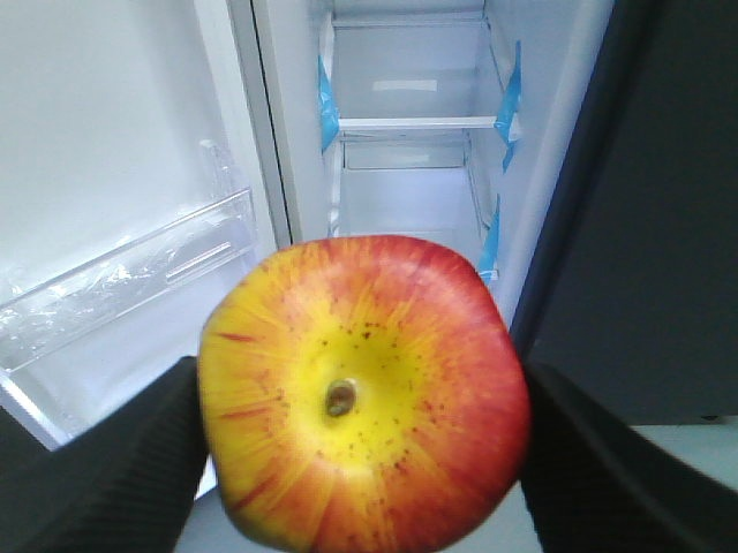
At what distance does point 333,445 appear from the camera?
0.314 feet

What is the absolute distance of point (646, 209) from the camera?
717mm

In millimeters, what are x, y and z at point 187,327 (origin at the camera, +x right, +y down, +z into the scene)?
(-241, 94, 751)

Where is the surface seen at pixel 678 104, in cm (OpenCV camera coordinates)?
(32.1, -15.9, 59.8)

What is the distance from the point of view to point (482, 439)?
0.320 ft

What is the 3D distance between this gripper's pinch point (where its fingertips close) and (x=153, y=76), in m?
0.483

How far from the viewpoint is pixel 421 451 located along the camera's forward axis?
9.6 centimetres

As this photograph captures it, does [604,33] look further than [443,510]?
Yes

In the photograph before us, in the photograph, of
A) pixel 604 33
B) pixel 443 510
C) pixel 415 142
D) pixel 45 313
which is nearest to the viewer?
pixel 443 510

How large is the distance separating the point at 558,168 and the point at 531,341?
335mm

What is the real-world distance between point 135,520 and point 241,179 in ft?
1.718

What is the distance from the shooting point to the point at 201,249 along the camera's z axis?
1.931 feet

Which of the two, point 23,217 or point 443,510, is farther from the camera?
point 23,217

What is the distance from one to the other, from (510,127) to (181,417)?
0.821 m

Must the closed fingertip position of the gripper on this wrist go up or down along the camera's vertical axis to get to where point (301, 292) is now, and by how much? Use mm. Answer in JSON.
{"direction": "up", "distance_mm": 24}

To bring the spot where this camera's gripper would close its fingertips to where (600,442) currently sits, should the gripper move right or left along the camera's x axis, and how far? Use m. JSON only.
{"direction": "right", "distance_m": 0.034}

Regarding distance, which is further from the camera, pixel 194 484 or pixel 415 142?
pixel 415 142

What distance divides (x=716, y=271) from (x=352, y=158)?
732mm

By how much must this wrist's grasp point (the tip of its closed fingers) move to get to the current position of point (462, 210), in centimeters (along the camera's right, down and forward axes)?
(20.5, -13.3, 113.6)

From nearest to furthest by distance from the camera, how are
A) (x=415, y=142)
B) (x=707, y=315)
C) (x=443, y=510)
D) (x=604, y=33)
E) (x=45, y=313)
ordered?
(x=443, y=510) → (x=45, y=313) → (x=604, y=33) → (x=707, y=315) → (x=415, y=142)

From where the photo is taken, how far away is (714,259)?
31.09 inches

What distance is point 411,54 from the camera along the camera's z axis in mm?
1134

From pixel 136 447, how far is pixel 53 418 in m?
0.690

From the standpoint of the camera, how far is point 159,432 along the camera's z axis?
0.090 metres

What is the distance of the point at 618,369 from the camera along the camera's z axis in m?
1.023

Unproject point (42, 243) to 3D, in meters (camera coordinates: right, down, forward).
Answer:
(-0.313, -0.013, 0.547)
